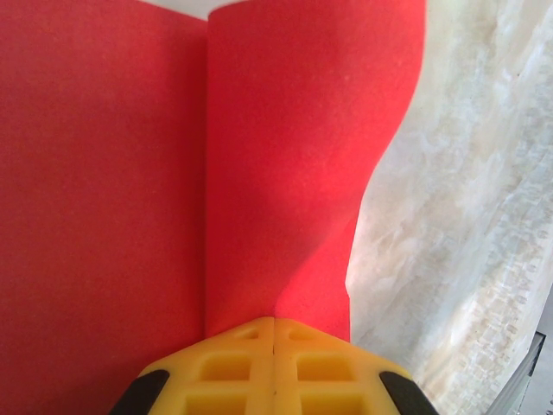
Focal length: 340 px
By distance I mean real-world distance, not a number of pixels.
How far is pixel column 377, row 315 from pixel column 356, row 118?
0.084 metres

Which is closer to where the photo was taken from, pixel column 377, row 315 or pixel column 266, row 124?
pixel column 266, row 124

i need the depth for pixel column 449, row 17
0.109 metres

How far is pixel column 303, row 188 from me, looking through this camera?
0.084 metres

Between pixel column 204, row 44 and pixel column 266, row 124, what's the distance?
0.020 metres

